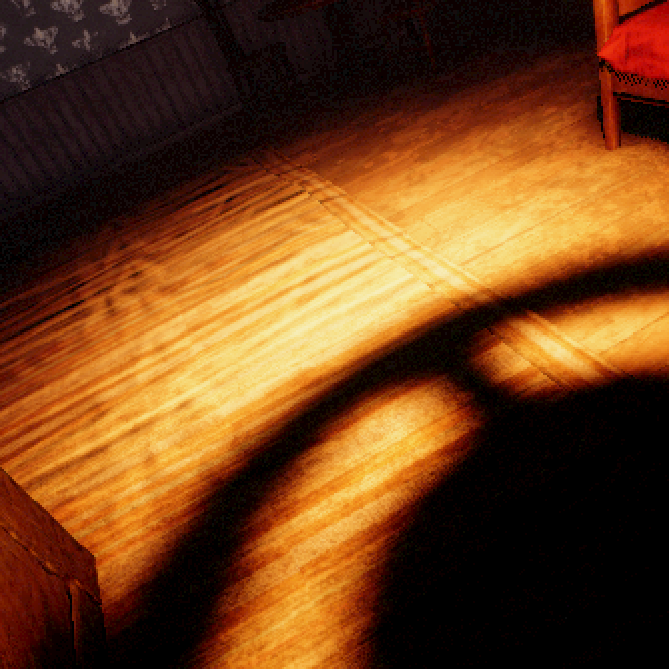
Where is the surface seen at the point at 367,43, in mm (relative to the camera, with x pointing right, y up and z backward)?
(464, 3342, -8356)

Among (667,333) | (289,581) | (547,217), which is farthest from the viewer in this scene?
(547,217)

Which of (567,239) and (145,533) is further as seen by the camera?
(567,239)

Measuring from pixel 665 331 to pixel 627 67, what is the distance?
164cm

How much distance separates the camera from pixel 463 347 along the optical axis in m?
2.61

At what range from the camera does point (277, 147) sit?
20.0 ft

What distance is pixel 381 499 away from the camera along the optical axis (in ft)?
6.83

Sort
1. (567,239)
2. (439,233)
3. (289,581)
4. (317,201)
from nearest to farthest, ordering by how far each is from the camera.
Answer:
(289,581) < (567,239) < (439,233) < (317,201)

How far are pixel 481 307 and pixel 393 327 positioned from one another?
401 millimetres

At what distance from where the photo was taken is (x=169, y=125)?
26.2 feet

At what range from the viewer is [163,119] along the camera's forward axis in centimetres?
793

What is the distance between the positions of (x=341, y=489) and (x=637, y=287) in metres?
1.48

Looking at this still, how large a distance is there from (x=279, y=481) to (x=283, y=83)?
5.18 m

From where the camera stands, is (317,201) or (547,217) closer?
(547,217)

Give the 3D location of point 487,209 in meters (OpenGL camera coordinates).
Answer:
(0.87, 0.67, -3.66)

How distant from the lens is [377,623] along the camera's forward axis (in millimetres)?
1692

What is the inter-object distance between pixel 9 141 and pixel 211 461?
616 centimetres

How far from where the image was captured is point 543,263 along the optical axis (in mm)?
2991

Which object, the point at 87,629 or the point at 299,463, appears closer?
the point at 87,629

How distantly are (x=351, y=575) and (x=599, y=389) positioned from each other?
106 centimetres

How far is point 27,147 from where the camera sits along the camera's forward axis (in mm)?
7608

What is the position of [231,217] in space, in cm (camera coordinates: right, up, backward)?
(-69, 77, -485)

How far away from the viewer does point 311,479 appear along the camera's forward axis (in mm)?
2286
